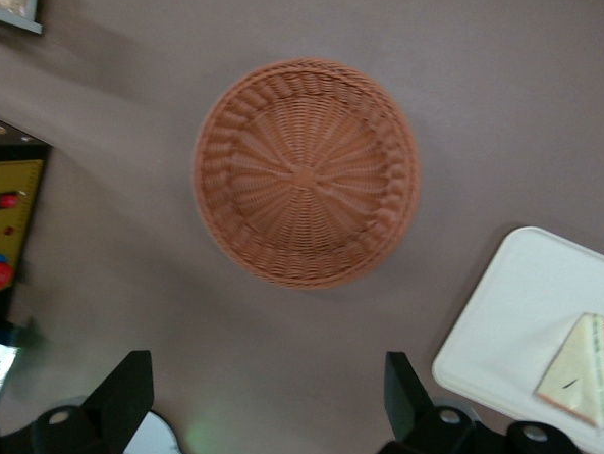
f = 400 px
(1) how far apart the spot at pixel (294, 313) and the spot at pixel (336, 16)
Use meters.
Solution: 0.418 m
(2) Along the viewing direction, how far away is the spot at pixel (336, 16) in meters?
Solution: 0.510 m
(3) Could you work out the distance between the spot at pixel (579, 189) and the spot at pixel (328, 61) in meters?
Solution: 0.361 m
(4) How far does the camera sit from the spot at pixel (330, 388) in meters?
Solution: 0.622 m
